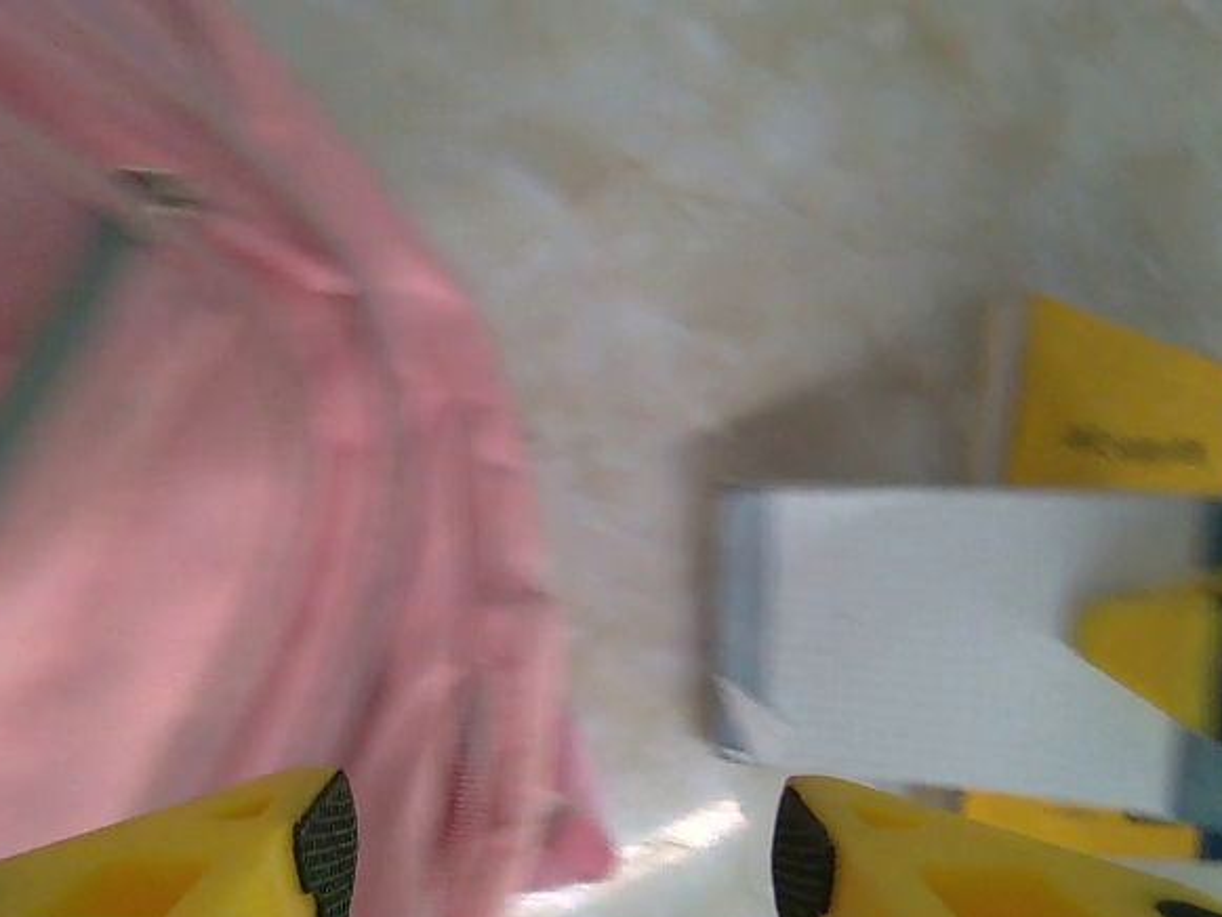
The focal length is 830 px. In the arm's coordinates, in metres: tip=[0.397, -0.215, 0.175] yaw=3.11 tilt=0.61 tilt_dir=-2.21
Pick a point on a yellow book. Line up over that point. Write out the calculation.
Yellow book: pixel (1092, 404)
Where the gripper would land: (362, 647)
Gap right in the picture ≈ 0.273 m
Gap up in the picture ≈ 0.086 m
Picture right, in the arm's axes = (cos(yaw), sin(yaw)) = (cos(3.11), sin(3.11)) = (-1.000, 0.032)
Picture up, in the arm's axes = (-sin(yaw), cos(yaw)) = (-0.032, -1.000)
Move = gap right × picture right + gap up × picture up = 0.273 × (-1.000, 0.032) + 0.086 × (-0.032, -1.000) = (-0.276, -0.077) m
New position = tip + move = (0.397, -0.215) + (-0.276, -0.077) = (0.121, -0.292) m
Length of the move = √((-0.276)² + (-0.077)²) = 0.287 m
Lined up already (within 0.02 m)? 0.287 ≥ 0.02, so no
